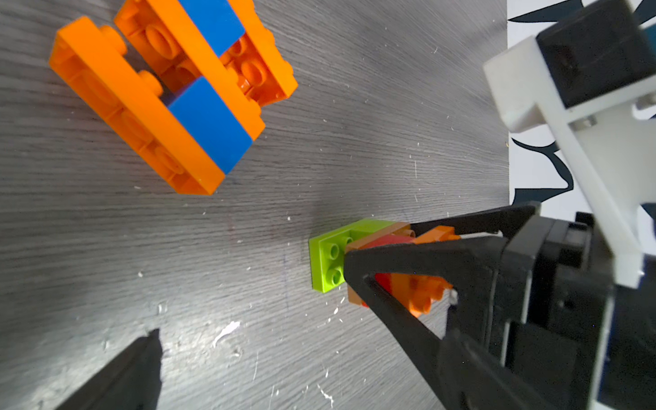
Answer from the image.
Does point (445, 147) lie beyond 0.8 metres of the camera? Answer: No.
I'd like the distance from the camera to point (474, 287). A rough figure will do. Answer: 0.11 metres.
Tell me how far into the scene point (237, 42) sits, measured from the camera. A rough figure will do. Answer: 0.13 metres.
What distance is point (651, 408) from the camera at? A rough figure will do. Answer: 0.11 metres.
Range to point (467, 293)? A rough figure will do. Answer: 0.11 metres.
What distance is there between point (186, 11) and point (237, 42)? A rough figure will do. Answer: 0.03 metres.
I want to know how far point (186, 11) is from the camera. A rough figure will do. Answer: 0.10 metres.
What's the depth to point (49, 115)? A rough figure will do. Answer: 0.09 metres.
